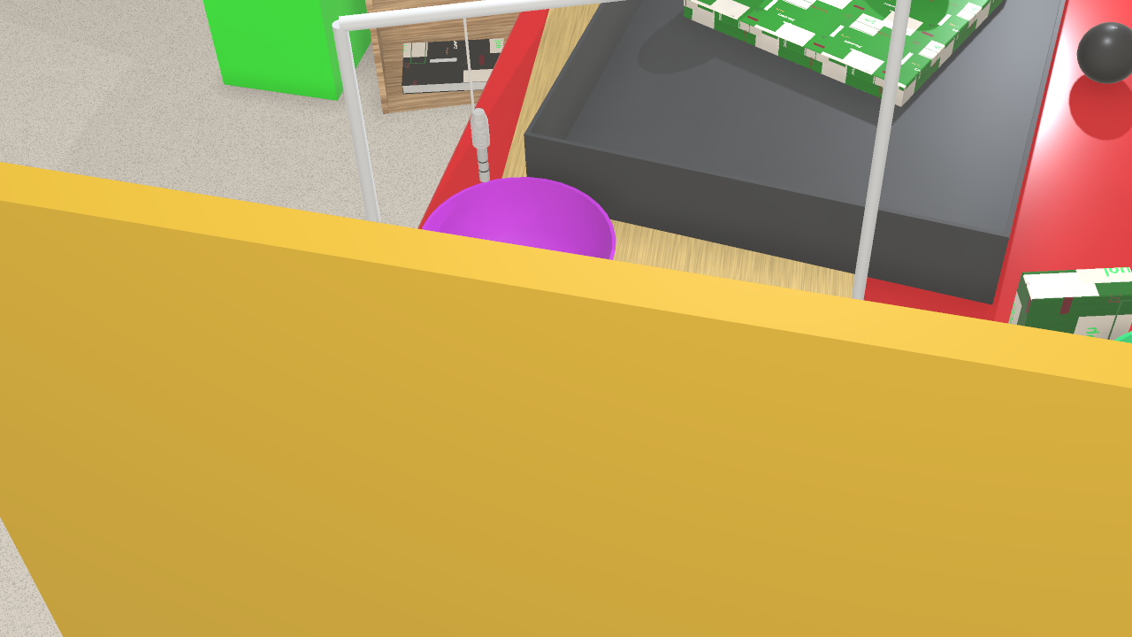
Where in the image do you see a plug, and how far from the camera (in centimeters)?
[481,141], 91.2 centimeters

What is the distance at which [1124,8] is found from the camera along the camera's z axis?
147.8 cm

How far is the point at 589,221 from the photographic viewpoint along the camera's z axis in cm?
124.9

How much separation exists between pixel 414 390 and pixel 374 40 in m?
2.21

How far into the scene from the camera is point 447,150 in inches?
108.60

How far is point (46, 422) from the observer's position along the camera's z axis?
2.205 feet

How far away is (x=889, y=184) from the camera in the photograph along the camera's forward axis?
1308 millimetres

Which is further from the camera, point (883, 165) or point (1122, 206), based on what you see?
point (1122, 206)

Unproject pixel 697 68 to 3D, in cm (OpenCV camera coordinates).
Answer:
(12.4, -23.7, 142.8)

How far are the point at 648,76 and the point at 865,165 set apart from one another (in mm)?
229

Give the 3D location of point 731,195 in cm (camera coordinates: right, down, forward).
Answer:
(13.5, -10.0, 122.5)

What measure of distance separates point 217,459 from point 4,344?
101mm

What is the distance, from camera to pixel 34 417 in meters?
0.67

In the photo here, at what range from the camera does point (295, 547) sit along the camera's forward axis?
69.5 centimetres

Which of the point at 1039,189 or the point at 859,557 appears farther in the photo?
the point at 1039,189

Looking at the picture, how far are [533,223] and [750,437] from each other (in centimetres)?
73.7

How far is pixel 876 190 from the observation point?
3.260 ft
